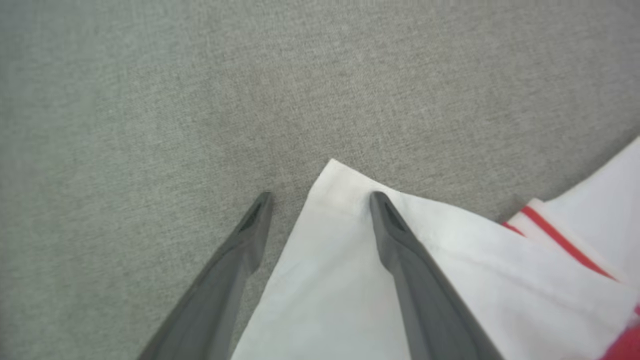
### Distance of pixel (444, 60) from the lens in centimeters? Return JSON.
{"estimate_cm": 10.7}

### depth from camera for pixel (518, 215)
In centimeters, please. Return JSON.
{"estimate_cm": 9.4}

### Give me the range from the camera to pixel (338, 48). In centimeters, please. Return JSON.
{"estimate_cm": 10.9}

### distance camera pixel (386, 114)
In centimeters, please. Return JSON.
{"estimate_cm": 10.5}

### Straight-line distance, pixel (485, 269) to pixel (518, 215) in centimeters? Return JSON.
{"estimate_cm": 2.5}

